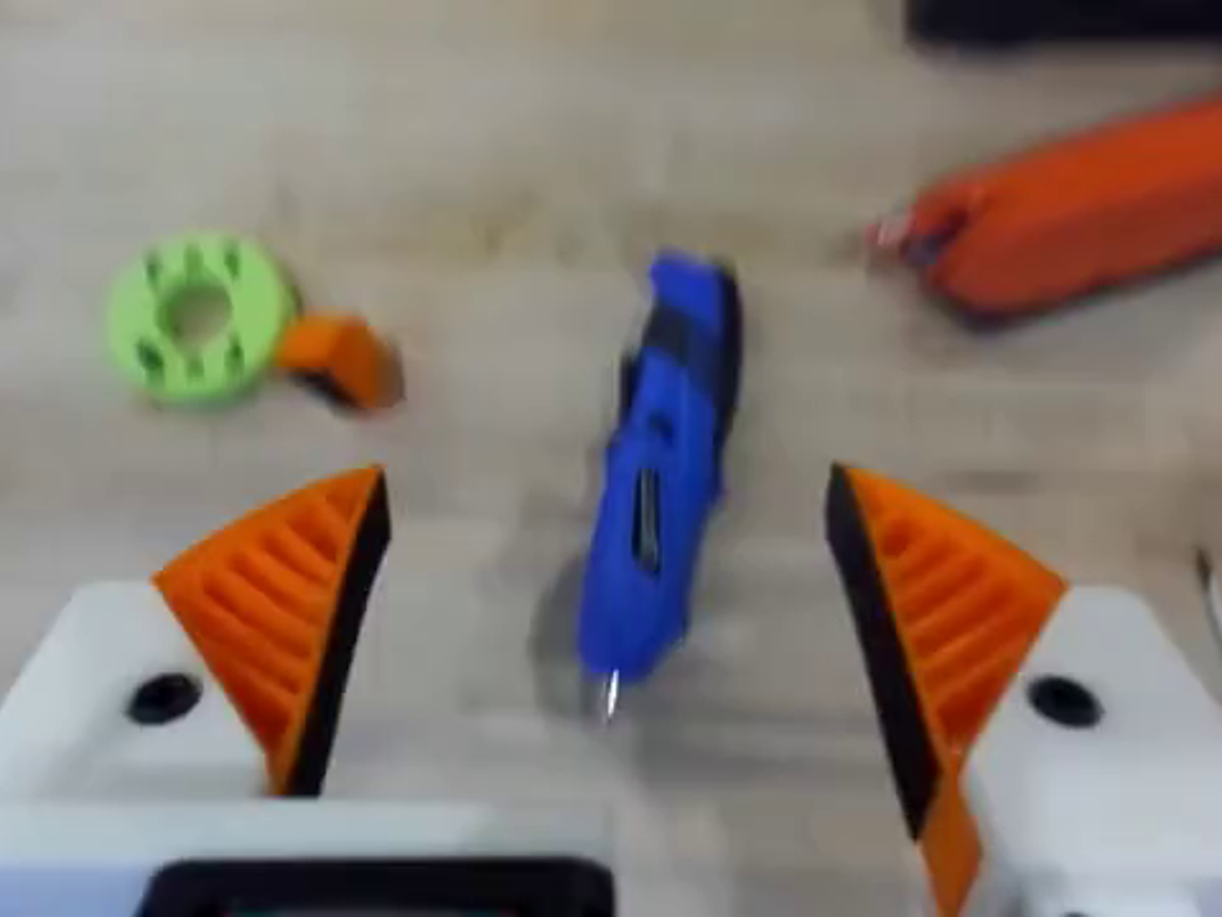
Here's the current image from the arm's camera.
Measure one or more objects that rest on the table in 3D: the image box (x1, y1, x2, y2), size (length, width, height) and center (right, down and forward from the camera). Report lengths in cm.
- orange plastic part: [275, 316, 402, 410], [3.6, 2.7, 8.8], [-12.0, -4.4, 41.6] cm

